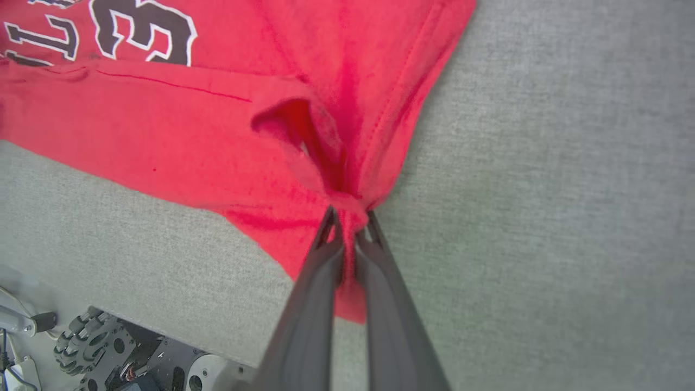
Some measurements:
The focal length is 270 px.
In this image, the depth of the spot at <547, 17> is roughly 11 cm.
The distance between the lens and the spot at <581, 106> is 10 cm.
Along the camera's viewing axis, the spot at <266, 234> is 14 cm out.
The Euclidean distance from the spot at <581, 106> to the spot at <341, 77> measures 10 cm.
As the crow flies, the spot at <614, 158> to the spot at <266, 234> is 16 cm.
In the real scene, the spot at <133, 46> and the spot at <598, 349> are separated by 28 cm, point to point.
The spot at <341, 77> lies at roughly 12 cm from the camera.
